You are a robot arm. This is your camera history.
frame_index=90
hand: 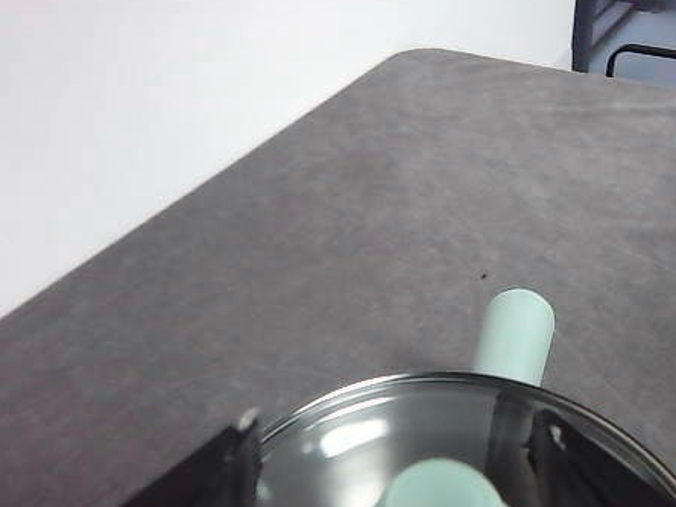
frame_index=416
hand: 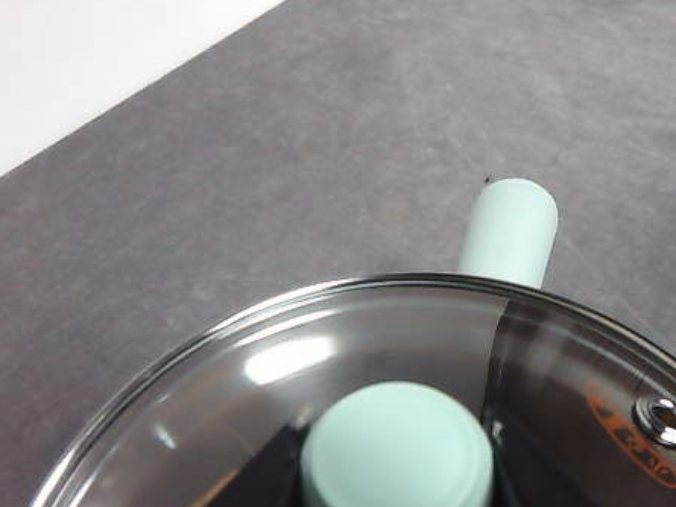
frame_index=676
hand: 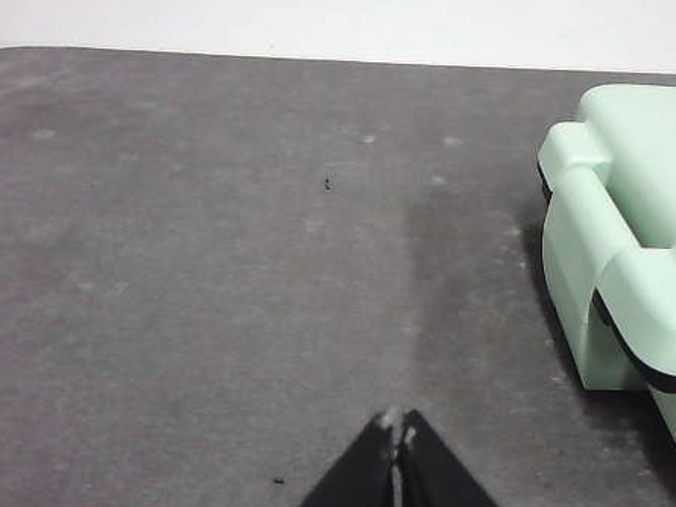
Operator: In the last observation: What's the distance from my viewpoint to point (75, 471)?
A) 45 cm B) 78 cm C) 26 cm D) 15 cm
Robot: C
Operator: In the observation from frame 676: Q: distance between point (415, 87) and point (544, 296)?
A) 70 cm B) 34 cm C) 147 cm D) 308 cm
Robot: B
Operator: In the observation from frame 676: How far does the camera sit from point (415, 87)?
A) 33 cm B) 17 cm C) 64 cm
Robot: C
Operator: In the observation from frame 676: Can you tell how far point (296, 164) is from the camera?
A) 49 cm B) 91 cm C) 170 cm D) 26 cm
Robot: A
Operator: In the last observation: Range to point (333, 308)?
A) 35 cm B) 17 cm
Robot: A
